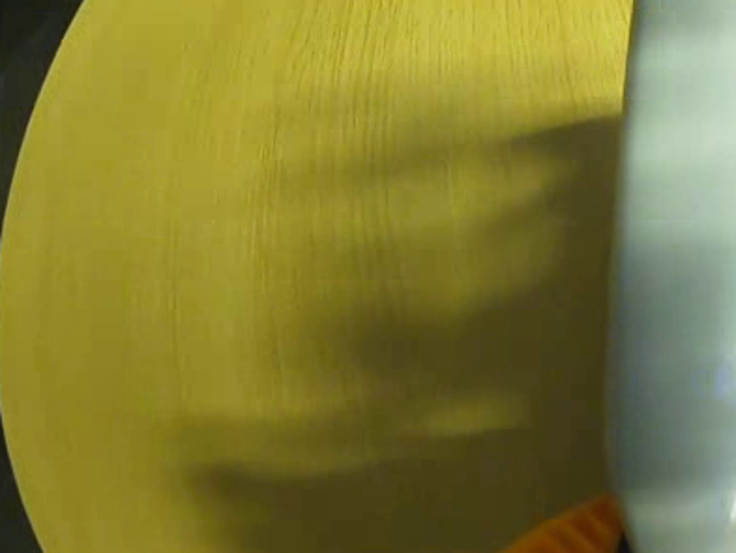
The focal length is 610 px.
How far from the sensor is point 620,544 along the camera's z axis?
3.90 inches

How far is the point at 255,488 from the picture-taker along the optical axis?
0.633 feet

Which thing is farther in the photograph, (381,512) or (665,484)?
(381,512)

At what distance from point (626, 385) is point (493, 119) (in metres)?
0.121

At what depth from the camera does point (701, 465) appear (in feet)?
0.259

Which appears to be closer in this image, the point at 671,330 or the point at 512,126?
the point at 671,330

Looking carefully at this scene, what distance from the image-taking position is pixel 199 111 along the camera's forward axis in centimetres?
24.4

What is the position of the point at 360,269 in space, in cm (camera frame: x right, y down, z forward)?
(-0.2, -0.3, 19.0)

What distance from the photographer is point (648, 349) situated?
8.6 centimetres

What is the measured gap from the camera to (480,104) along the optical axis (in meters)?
0.186

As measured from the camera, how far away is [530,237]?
16.8cm

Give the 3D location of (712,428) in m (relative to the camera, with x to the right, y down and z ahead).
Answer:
(0.050, 0.028, 0.078)

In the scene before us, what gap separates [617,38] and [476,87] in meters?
0.051

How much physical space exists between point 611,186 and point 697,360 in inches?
3.73

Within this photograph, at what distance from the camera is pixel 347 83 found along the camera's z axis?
0.698 feet

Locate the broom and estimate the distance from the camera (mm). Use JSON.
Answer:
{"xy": [703, 282], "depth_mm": 82}

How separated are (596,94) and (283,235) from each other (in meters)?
0.117

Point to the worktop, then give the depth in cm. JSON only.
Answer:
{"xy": [394, 149], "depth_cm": 19.6}

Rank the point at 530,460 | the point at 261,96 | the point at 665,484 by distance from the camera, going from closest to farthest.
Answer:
1. the point at 665,484
2. the point at 530,460
3. the point at 261,96
